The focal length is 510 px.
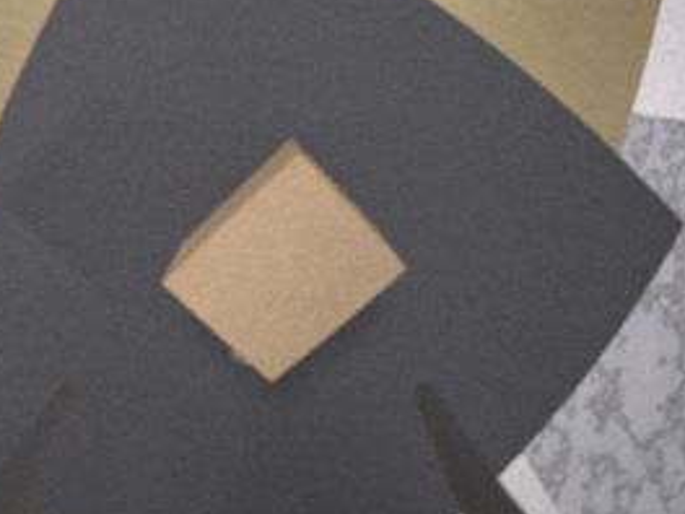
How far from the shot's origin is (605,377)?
0.619m

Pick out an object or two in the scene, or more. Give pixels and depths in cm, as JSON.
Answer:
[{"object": "box", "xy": [281, 263], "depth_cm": 18.0}]

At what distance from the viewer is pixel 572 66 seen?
0.225 metres

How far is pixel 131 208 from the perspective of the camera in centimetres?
21.7

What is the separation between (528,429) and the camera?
0.294 metres

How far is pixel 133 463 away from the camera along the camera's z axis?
0.869 ft

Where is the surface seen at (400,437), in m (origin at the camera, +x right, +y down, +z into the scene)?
(0.036, 0.104, 0.280)

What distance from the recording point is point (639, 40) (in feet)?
0.742

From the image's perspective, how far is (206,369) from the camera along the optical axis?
0.249 meters

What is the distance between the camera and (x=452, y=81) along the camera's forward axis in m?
0.219
